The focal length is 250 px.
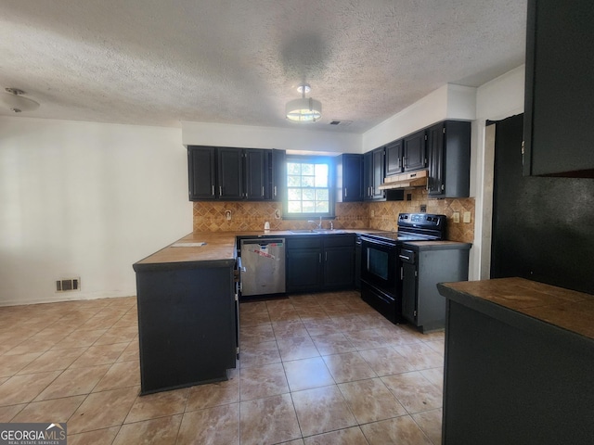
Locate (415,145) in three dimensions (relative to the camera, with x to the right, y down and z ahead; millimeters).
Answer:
(1387, -909, 2924)

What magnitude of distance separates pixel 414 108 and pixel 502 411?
9.64 feet

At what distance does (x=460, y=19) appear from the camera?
160 cm

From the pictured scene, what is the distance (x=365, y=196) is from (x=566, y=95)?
338 cm

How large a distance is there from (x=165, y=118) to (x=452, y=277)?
401 cm

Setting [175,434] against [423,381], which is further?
[423,381]

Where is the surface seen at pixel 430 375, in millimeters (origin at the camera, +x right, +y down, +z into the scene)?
(1015, 1164, 1901)

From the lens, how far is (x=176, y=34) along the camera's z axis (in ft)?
5.71

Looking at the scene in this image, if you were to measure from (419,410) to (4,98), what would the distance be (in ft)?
14.6

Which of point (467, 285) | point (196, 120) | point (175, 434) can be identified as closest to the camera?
point (467, 285)

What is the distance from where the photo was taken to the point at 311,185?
427cm

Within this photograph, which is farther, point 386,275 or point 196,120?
point 196,120

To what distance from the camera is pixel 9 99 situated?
2.50 meters

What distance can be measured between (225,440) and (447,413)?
1147 mm

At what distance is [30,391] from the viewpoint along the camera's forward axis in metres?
1.75

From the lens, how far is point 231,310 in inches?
71.6

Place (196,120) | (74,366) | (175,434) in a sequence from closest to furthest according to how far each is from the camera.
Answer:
(175,434) < (74,366) < (196,120)

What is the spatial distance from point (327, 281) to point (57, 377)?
9.59ft

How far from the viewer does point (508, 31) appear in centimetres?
170

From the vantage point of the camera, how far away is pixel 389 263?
2.82m

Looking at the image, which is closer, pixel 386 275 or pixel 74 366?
pixel 74 366

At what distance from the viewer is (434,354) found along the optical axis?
7.13 feet

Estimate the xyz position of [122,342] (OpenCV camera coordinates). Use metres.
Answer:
(-1.69, 1.16, 2.42)
